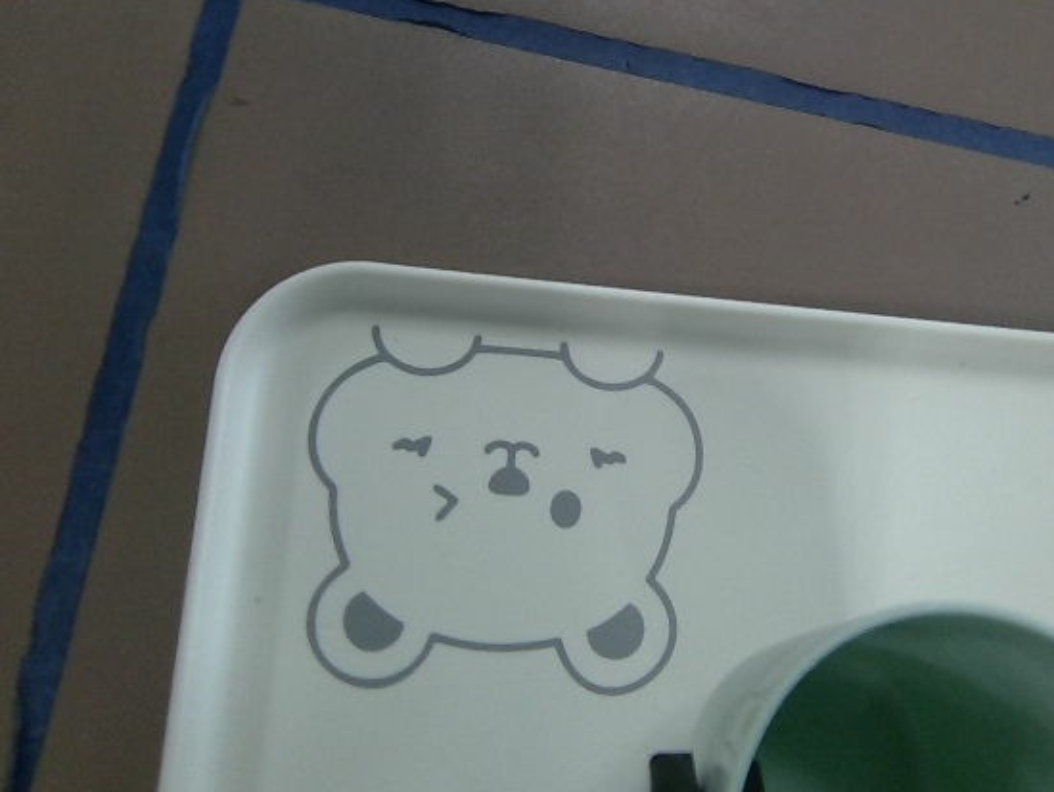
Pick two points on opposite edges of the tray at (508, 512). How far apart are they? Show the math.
True size ~ 11.2 cm
Edges: (693, 298), (693, 723)
Size in the image = 723 - 298 = 425 px
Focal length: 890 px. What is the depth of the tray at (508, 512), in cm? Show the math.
Depth = focal length * true size / size in the image = 890 * 11.2 / 425 = 23.5 cm
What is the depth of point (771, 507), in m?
0.243
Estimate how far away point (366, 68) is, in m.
0.245
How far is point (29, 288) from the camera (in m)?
0.222
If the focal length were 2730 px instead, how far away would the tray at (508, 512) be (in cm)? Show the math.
Depth = focal length * true size / size in the image = 2730 * 11.2 / 425 = 71.9 cm
